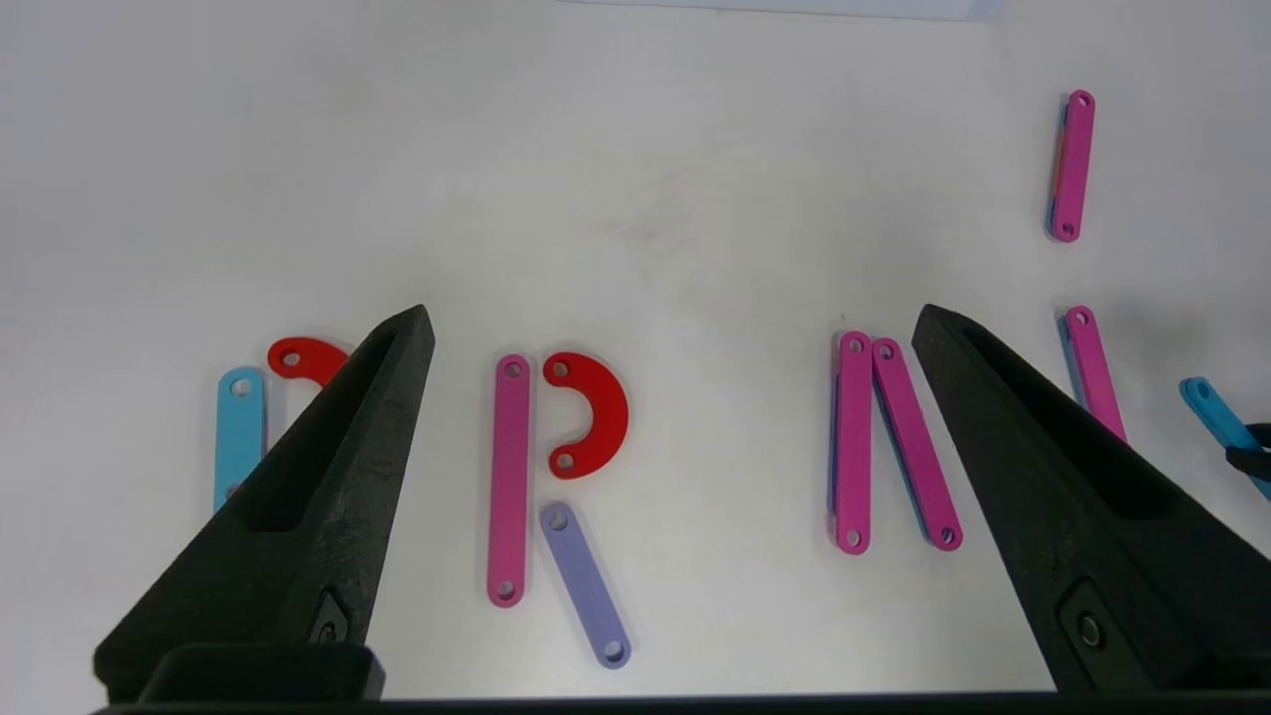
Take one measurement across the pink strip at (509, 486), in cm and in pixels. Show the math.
Actual span ~ 12.9 cm
Edge pixels: (505, 607), (515, 355)
Apparent span = sqrt((515 - 505)**2 + (607 - 355)**2) = 252 px
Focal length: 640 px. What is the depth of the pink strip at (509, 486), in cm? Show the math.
Depth = focal length * actual span / apparent span = 640 * 12.9 / 252 = 32.8 cm
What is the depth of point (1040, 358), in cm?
42.5
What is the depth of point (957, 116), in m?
0.465
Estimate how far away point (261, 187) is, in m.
0.350
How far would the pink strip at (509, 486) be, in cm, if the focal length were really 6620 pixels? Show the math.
Depth = focal length * actual span / apparent span = 6620 * 12.9 / 252 = 338.9 cm
